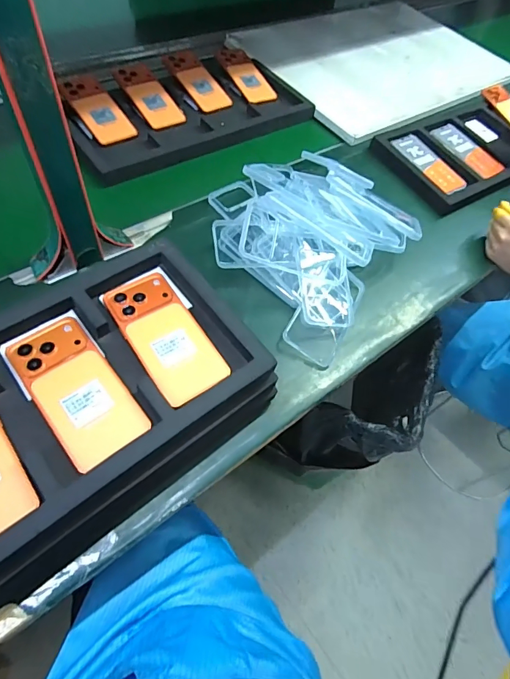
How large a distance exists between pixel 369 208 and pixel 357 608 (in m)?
1.02

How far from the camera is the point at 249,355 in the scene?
45.8cm

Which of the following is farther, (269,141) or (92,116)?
(269,141)

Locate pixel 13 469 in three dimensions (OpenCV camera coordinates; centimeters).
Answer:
(-21.8, 11.7, 38.5)

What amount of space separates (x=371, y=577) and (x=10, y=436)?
42.52 inches

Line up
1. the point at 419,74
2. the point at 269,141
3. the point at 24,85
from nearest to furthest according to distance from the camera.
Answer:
the point at 24,85, the point at 269,141, the point at 419,74

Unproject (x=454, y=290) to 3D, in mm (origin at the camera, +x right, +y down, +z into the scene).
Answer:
(342, -84, 697)

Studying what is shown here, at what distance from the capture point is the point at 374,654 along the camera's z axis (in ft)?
3.45

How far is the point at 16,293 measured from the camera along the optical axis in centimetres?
58.4

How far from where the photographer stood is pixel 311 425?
2.403 ft

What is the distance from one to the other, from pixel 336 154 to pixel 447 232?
0.28m

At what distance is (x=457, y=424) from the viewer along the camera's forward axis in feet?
4.40

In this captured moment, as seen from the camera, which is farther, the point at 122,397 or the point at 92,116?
the point at 92,116

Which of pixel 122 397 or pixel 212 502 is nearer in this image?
pixel 122 397

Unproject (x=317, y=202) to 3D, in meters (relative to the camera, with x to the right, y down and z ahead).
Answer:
(0.100, -0.218, 0.647)

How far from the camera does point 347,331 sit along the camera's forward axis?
60.7 centimetres

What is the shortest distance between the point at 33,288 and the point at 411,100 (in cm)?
93.5

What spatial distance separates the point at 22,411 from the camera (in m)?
0.42

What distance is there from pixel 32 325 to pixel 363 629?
43.58 inches

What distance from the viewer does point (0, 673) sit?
2.766ft

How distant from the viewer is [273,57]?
98.8cm

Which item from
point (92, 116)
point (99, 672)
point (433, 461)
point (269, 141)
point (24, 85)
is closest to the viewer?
point (24, 85)

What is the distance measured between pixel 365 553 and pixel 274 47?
53.89 inches
